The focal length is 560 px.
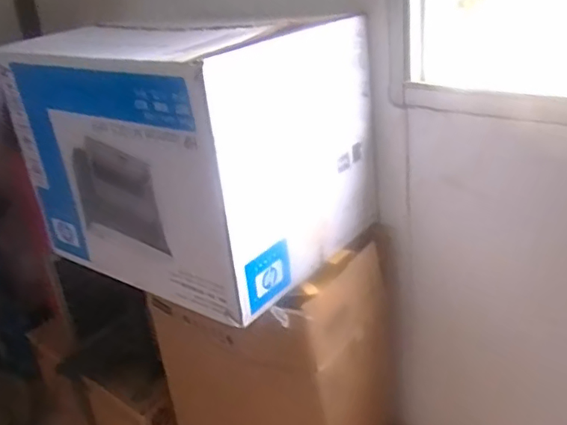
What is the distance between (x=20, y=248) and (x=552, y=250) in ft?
4.670

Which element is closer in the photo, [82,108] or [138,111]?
[138,111]

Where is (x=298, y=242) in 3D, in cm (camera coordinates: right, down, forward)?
(2.3, 4.7, 86.1)

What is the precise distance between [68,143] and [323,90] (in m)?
0.411

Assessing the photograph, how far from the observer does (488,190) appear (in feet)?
3.037

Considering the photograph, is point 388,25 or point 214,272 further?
point 388,25

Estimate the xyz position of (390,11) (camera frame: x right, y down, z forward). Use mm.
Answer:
(182, -343, 943)

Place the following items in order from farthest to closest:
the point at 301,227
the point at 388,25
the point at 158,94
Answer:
the point at 388,25 → the point at 301,227 → the point at 158,94

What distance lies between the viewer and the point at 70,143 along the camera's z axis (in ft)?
2.932

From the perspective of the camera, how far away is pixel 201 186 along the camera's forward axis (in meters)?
0.735

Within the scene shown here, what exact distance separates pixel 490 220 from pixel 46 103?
0.762 m

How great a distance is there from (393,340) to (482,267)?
0.830 ft

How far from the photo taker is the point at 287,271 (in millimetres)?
854

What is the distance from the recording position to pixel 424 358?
106.5 cm

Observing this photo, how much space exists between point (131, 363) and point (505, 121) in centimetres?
94.8

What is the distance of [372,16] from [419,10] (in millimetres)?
84

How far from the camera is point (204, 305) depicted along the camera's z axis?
846 millimetres

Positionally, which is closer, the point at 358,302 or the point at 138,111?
the point at 138,111

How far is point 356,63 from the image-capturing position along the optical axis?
90.3cm

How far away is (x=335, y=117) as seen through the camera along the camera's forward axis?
35.24 inches

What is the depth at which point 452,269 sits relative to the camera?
1.005 meters

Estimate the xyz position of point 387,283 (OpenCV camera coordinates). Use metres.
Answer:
(0.205, 0.139, 1.094)

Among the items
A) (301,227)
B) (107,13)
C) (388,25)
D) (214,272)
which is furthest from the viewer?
(107,13)
